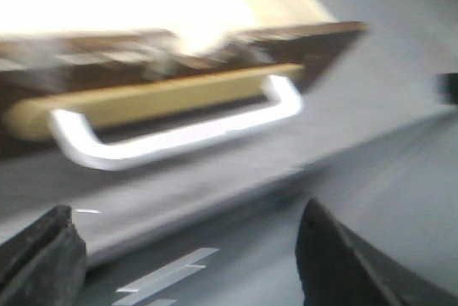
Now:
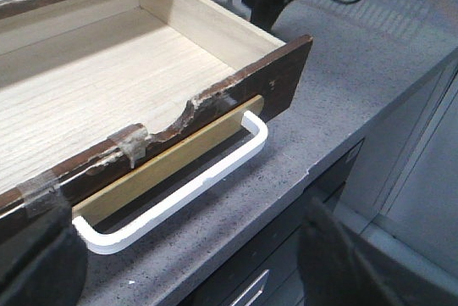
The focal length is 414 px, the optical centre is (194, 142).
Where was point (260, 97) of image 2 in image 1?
[300, 67]
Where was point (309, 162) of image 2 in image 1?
[297, 158]
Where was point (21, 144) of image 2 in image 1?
[17, 8]
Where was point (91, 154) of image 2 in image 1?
[119, 44]
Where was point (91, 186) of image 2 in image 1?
[100, 83]
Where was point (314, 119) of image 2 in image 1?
[311, 119]
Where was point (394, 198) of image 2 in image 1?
hidden
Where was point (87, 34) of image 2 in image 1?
out of view
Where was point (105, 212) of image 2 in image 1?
[100, 120]
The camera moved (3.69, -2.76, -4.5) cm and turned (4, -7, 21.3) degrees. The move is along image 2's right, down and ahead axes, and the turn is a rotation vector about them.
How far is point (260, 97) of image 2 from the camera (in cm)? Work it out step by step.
In image 1: (300, 67)
Lens distortion: small
With the camera's turn undone = (300, 67) rotated by (-4, 7, -21.3) degrees = (322, 50)
Shift in x = 322 - 260 = 62 px
Pixels from centre = 322 - 194 = 128 px
Depth = (focal length · move right - pixels from centre · move ahead) / shift = (414 · 3.69 - 128 · (-4.5)) / 62 = (1527.66 - (-576)) / 62 = 2103.66 / 62 = 33.9 cm
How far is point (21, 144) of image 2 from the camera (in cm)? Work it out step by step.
In image 1: (17, 8)
Lens distortion: small
With the camera's turn undone = (17, 8) rotated by (-4, 7, -21.3) degrees = (47, 104)
Shift in y = 104 - 144 = -40 px
Pixels from centre = 104 - 142 = -38 px
Depth = (focal length · move down - pixels from centre · move ahead) / shift = (414 · (-2.76) - (-38) · (-4.5)) / (-40) = (-1142.64 - 171) / (-40) = -1313.64 / (-40) = 32.8 cm
